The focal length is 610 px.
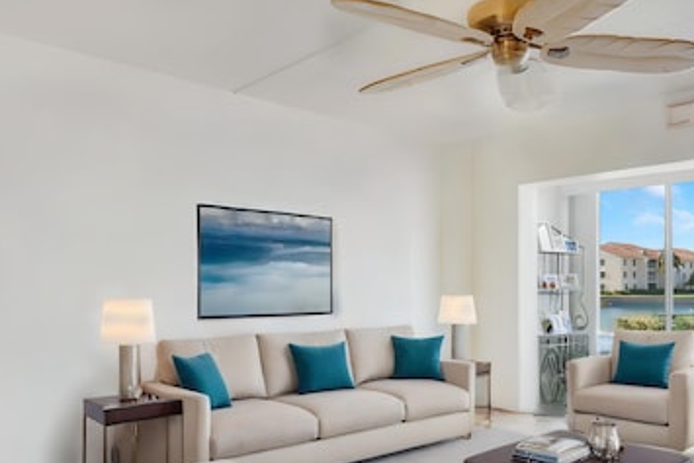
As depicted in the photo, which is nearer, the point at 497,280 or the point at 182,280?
the point at 182,280

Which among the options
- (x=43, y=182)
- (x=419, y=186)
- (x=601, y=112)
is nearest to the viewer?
(x=43, y=182)

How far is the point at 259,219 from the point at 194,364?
1.45 meters

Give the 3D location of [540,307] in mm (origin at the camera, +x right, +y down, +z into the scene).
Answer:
(1991, 780, 6007)

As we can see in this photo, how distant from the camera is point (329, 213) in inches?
219

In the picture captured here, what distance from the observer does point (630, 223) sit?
19.6ft

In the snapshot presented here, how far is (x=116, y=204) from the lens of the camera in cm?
450

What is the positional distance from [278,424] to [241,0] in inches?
96.7

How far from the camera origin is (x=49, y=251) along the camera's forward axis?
4.22 meters

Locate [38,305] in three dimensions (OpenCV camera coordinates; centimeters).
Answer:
(-190, 49, 416)

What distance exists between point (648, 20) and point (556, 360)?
3.81m

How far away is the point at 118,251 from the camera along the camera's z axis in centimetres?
448

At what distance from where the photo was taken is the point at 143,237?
4598 mm

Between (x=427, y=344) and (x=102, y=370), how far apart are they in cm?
243

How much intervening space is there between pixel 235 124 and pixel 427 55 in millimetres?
1786

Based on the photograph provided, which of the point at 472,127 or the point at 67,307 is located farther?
the point at 472,127

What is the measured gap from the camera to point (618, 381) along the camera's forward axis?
14.9ft

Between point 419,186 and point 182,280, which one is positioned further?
point 419,186

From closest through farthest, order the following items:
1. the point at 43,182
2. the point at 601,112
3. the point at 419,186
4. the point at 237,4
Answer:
the point at 237,4
the point at 43,182
the point at 601,112
the point at 419,186

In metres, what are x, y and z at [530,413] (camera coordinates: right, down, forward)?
(1.80, 1.78, 5.66)

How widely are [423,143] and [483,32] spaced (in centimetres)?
366

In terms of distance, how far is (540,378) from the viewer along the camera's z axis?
596cm

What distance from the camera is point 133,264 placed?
4.54 m
